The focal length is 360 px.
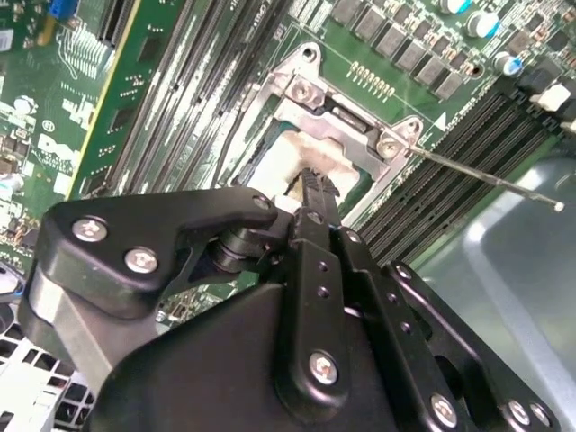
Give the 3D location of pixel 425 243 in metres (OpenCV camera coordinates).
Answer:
(0.076, 0.016, 0.194)

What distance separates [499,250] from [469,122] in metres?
0.064

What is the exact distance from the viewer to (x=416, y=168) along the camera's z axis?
0.557 ft

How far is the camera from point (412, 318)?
9.0cm

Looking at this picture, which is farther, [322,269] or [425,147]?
[425,147]

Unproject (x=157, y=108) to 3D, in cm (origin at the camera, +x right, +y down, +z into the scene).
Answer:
(-5.5, -4.5, 15.2)

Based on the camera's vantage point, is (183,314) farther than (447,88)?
Yes

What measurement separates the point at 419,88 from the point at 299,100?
0.168ft

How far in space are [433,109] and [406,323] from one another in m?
0.105

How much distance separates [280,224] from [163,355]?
0.218 feet

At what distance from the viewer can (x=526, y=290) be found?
0.150 m

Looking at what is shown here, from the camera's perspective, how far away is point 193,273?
99 mm

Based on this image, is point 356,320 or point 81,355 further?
point 356,320

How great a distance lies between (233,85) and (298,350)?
0.385 feet

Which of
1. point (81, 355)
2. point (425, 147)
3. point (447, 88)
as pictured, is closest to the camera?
point (81, 355)

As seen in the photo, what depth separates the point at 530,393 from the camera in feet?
0.288

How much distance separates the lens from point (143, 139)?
160 mm

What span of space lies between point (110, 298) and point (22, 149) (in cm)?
14.2

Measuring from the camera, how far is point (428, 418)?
6.3cm

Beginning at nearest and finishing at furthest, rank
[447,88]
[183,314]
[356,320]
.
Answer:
1. [356,320]
2. [447,88]
3. [183,314]

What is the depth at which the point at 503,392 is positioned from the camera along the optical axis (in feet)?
0.272

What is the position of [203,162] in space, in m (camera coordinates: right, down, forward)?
(-0.039, -0.024, 0.168)

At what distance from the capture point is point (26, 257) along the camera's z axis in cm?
20.4
